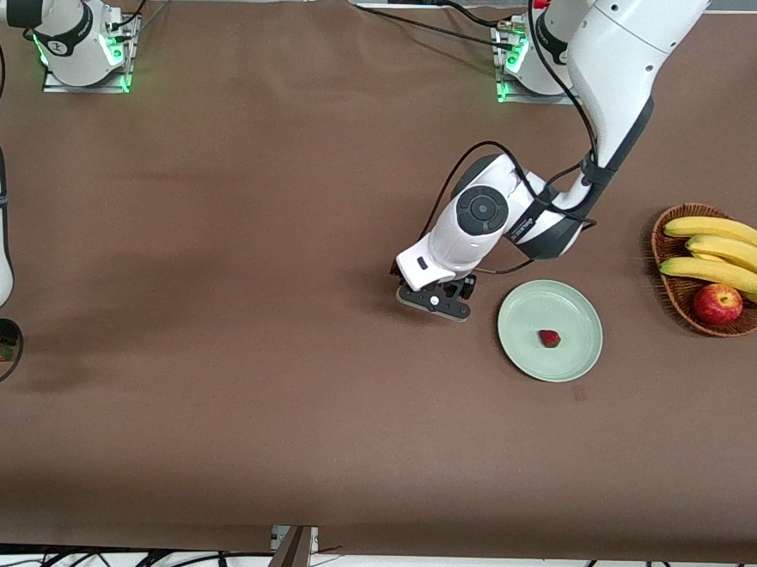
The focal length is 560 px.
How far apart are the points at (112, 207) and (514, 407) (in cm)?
88.6
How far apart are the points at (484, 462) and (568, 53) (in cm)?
67.9
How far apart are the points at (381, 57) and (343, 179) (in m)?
0.314
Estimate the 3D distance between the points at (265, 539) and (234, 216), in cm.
61.4
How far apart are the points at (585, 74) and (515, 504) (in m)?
0.708
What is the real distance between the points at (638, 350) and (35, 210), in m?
1.233
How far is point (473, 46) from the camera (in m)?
1.292
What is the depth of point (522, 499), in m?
0.984
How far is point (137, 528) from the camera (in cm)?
96.6
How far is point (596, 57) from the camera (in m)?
0.656
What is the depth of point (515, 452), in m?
1.008
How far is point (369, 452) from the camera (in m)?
1.007
